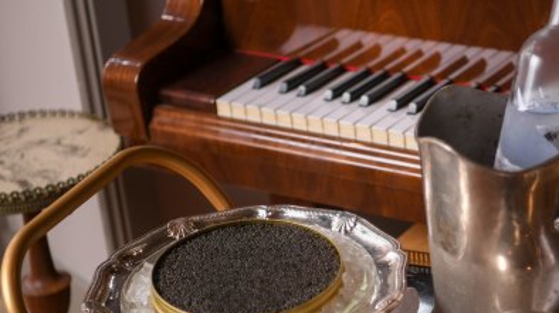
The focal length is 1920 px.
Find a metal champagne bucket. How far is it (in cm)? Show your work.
Position in the image: (508, 214)
Edges: (494, 95), (519, 308)
Apparent size = √((519 − 494)² + (308 − 95)²) = 214 px
True size ≈ 18.5 cm
Depth = focal length × true size / apparent size = 1920 × 18.5 / 214 = 166.0 cm
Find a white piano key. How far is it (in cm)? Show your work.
Position in the image: (308, 105)
Edges: (280, 125), (351, 74)
Apparent size = √((351 − 280)² + (125 − 74)²) = 87 px
True size ≈ 10.4 cm
Depth = focal length × true size / apparent size = 1920 × 10.4 / 87 = 229.5 cm
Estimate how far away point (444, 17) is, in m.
2.305
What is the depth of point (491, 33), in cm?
228.0
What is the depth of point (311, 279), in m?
1.701
